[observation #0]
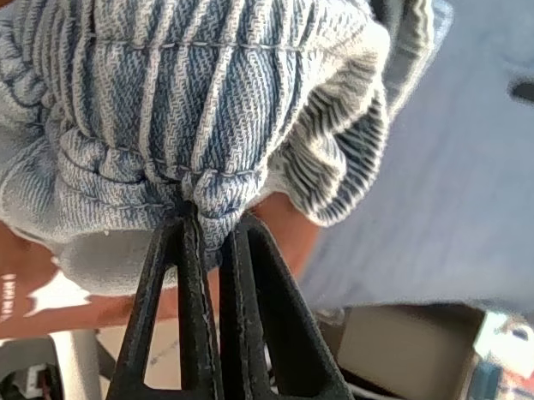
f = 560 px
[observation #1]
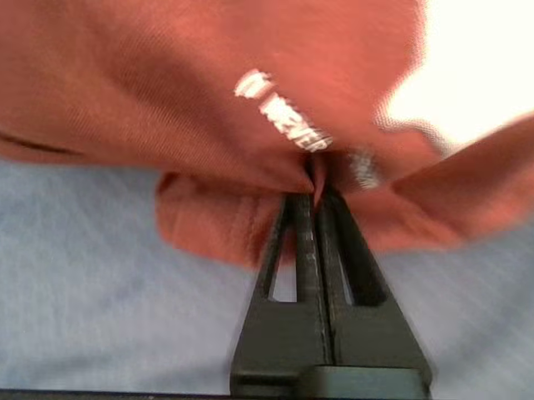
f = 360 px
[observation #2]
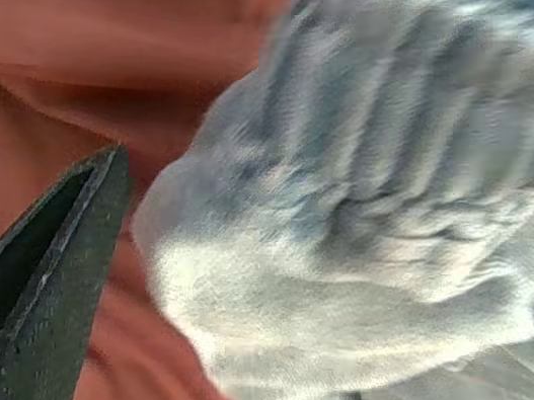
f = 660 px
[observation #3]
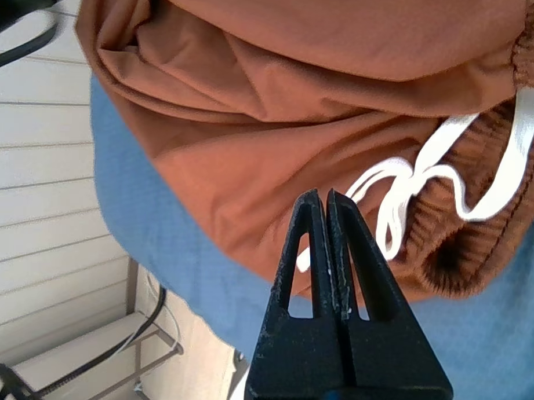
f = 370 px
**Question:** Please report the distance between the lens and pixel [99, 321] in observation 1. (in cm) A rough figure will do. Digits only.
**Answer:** 15

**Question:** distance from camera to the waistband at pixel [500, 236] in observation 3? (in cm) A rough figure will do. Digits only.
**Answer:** 18

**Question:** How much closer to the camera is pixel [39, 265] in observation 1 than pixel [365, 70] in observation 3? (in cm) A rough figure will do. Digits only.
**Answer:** 5

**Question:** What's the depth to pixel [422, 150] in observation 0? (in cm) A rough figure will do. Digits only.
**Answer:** 70

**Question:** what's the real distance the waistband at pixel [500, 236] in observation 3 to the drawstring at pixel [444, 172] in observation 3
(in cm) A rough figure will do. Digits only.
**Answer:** 5

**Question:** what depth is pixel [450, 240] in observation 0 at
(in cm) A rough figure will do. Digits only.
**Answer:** 84

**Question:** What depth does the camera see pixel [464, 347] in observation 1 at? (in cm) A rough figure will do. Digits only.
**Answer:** 13

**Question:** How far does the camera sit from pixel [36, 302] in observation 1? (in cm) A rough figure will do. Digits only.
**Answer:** 15

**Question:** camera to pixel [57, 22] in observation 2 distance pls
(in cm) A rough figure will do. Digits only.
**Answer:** 27

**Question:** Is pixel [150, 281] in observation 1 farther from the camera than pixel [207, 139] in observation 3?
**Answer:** No.

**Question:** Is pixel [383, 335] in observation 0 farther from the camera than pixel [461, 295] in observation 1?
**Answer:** Yes.

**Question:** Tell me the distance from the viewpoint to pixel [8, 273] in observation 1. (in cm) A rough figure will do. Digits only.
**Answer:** 15

